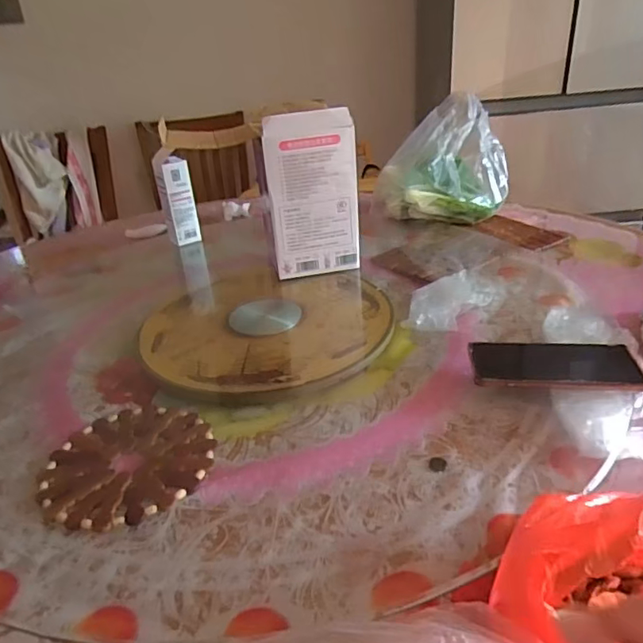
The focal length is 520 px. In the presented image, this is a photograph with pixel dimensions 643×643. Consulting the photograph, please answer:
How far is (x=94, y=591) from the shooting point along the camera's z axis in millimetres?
388

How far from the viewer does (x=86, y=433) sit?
52.8 cm

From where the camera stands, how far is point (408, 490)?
450 millimetres

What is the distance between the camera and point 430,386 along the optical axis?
55.8cm

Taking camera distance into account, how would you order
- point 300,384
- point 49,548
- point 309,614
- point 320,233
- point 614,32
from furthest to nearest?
point 614,32, point 320,233, point 300,384, point 49,548, point 309,614

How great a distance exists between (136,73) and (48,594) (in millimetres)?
1903

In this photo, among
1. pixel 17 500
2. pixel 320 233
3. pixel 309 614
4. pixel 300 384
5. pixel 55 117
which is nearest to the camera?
pixel 309 614

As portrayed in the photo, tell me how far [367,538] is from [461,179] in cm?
75.1

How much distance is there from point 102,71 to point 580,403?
191.9cm

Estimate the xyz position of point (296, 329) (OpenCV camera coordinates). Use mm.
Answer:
(-32, 11, 662)

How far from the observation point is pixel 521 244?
883 millimetres

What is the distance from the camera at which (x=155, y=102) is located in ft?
6.370

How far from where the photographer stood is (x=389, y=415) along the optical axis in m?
0.524

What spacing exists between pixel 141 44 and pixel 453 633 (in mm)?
2077

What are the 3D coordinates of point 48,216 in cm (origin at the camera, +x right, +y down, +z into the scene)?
(-92.8, -35.7, 177.0)

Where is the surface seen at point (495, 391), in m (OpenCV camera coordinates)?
(0.182, 0.074, 0.546)

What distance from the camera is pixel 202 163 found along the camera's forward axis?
1.861 m

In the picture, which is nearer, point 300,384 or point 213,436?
point 213,436

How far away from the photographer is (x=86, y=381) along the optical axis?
0.618 meters

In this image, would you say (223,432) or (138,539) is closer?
(138,539)

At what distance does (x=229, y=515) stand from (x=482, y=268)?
547mm

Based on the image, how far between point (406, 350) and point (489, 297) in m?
0.162

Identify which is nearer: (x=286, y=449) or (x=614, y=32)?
(x=286, y=449)
